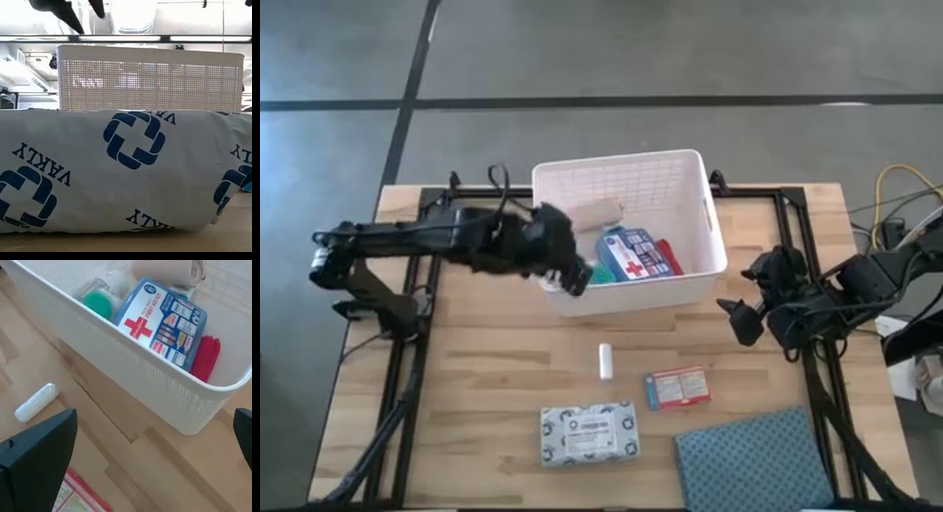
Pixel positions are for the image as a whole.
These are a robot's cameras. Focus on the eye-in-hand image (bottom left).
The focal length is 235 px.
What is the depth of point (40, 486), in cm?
7.4
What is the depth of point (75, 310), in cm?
22.3
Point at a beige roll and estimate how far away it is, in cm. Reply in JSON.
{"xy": [164, 269], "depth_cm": 48.2}
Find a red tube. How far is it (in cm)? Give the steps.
Pixel: (206, 357)
Opposite edges: (196, 354), (215, 361)
Span in the image = sqrt((215 - 196)^2 + (361 - 354)^2) = 20 px
True span ≈ 3.5 cm
Distance from the camera = focal length * true span / span in the image = 235 * 3.5 / 20 = 41.1 cm
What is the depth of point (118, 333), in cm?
19.2
